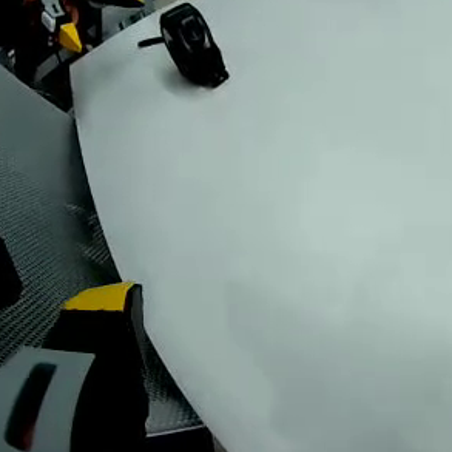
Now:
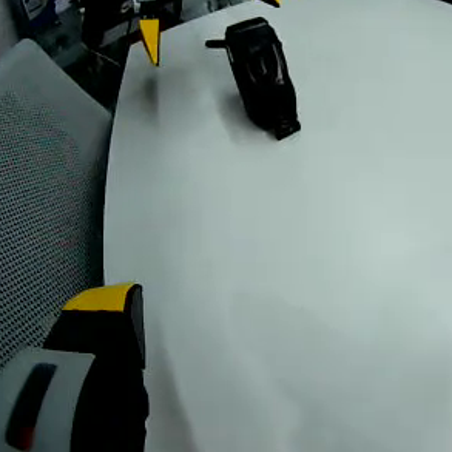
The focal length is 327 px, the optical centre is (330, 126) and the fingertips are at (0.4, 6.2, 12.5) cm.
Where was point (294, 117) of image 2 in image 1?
[223, 69]
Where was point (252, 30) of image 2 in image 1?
[180, 11]
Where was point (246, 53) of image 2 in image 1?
[179, 27]
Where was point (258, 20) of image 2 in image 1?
[184, 5]
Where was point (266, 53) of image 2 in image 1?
[194, 24]
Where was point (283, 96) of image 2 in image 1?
[212, 56]
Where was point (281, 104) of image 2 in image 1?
[212, 63]
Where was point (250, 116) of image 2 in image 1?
[188, 78]
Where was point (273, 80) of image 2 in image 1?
[203, 45]
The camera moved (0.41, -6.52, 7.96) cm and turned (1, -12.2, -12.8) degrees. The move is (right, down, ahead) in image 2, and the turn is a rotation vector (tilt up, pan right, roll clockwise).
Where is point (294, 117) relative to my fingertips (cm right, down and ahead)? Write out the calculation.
Same point in image 1: (223, 69)
Lens distortion: small
Without the rotation = (223, 69) rotated by (-1, 12.2, 12.8) degrees = (310, 63)
Disparity in y = 63 - 117 = -54 px
Pixels from centre = 63 - 126 = -63 px
Depth = (focal length * move down - pixels from centre * move ahead) / disparity = (327 * (-6.52) - (-63) * 7.96) / (-54) = (-2132.04 - (-501.48)) / (-54) = -1630.56 / (-54) = 30.2 cm
Right of the camera = (x - centre x) * depth / focal length = (294 - 330) * 30.2 / 327 = -3.3 cm
Down from the camera = (y - centre y) * depth / focal length = (117 - 126) * 30.2 / 327 = -0.8 cm
From the fingertips = (right, down, depth) - fingertips = (-3.3, -0.8, 30.2) - (0.4, 6.2, 12.5) = (-3.7, -7.0, 17.7) cm
Between the fingers? no
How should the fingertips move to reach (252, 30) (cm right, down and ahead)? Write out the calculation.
Same point in image 1: (180, 11)
Lens distortion: too large to triangulate
Depth ≈ 29.4 cm
Right of the camera ≈ -7.4 cm
Down from the camera ≈ -9.1 cm
From the fingertips = (right, down, depth) - fingertips = (-7.4, -9.1, 29.4) - (0.4, 6.2, 12.5) = (-7.8, -15.3, 16.9) cm
Between the fingers? no
